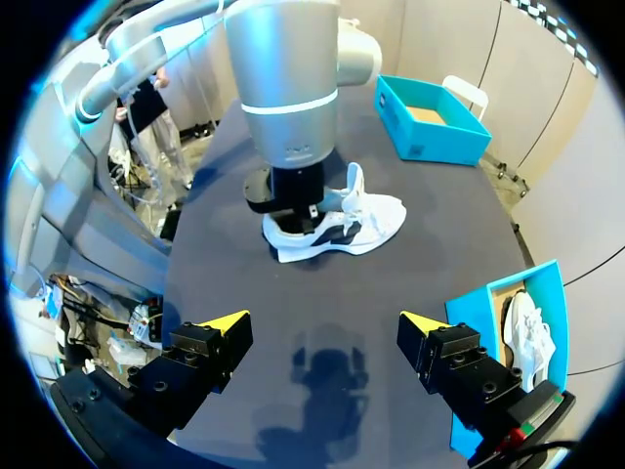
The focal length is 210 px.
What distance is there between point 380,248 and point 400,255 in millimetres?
47

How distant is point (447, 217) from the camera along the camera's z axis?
0.455m

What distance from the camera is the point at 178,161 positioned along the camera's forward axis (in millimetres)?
1286

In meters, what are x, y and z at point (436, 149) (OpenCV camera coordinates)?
(0.321, -0.263, 0.495)

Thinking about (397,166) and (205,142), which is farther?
(205,142)

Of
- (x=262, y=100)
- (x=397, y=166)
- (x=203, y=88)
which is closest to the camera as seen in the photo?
(x=262, y=100)

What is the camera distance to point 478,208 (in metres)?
0.466

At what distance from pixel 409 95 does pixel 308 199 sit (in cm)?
74.8

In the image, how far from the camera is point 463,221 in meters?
0.449

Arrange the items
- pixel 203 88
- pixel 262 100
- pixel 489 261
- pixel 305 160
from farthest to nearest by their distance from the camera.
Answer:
pixel 203 88 → pixel 489 261 → pixel 305 160 → pixel 262 100

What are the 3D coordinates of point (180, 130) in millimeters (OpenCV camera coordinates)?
(-1858, -1407, 1858)

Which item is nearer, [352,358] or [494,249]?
[352,358]

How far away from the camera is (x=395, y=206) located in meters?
0.401

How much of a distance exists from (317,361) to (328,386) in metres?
0.055

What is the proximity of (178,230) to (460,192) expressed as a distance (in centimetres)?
79.9

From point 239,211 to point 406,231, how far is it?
0.400 m

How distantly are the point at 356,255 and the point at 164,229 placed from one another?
1127 mm

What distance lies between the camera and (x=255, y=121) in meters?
0.166

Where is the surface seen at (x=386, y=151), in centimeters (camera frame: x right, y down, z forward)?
(18.1, -26.4, 55.5)

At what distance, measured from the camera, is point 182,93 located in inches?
55.77

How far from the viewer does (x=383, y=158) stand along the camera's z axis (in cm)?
54.2

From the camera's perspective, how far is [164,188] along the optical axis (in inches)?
49.30

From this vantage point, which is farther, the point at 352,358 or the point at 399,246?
the point at 399,246
